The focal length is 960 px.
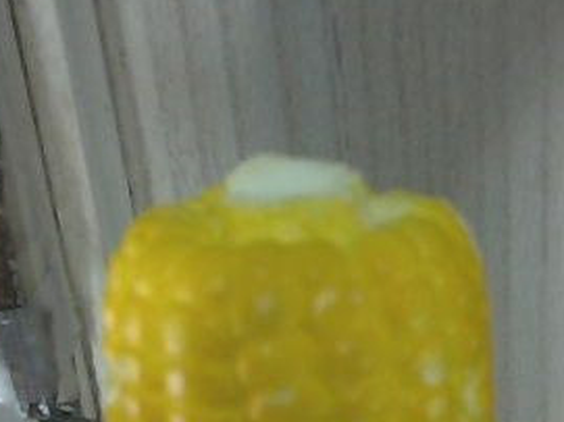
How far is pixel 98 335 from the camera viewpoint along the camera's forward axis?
21.0 centimetres

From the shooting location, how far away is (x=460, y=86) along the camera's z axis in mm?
238

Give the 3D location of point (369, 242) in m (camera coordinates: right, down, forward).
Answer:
(0.010, 0.004, 0.107)

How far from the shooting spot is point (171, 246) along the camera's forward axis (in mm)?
107

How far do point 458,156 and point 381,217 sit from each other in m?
0.136

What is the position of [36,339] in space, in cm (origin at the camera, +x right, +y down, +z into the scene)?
(-4.7, 2.5, 18.3)

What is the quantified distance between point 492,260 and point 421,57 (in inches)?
2.24

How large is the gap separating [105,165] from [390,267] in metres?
0.127

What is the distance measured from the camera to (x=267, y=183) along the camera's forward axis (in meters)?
0.116

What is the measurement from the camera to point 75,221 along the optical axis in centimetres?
20.7

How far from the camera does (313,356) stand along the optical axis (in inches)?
4.00

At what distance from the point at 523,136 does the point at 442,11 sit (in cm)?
3.7

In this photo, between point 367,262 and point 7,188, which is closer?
point 367,262

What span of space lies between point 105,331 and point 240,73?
132 millimetres

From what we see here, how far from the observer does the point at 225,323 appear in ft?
0.332

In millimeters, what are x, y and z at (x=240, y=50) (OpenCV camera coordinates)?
(-10, -38, 233)

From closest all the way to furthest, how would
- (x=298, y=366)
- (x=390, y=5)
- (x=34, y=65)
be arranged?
(x=298, y=366) < (x=34, y=65) < (x=390, y=5)

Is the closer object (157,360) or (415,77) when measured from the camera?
(157,360)

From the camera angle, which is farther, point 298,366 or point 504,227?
point 504,227

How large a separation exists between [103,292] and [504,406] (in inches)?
4.75

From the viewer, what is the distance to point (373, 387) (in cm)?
10.3

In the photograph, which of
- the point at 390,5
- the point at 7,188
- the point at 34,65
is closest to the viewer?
the point at 7,188

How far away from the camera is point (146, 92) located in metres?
0.236
